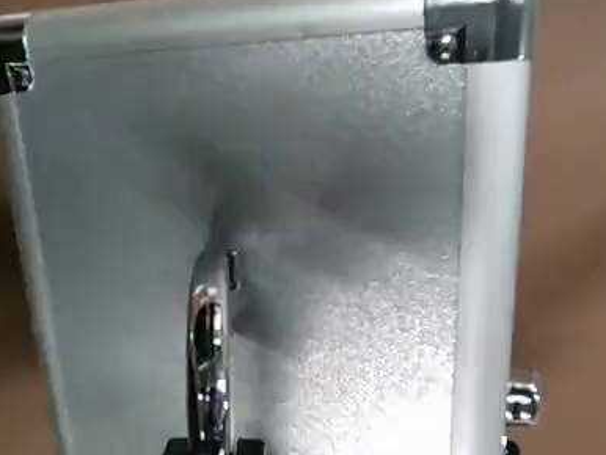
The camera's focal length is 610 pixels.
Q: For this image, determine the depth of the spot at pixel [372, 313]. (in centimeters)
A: 13.3
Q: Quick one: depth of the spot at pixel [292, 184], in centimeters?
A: 13.2
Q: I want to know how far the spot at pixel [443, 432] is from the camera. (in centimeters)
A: 13.3
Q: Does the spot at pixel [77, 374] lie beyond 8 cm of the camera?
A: Yes.
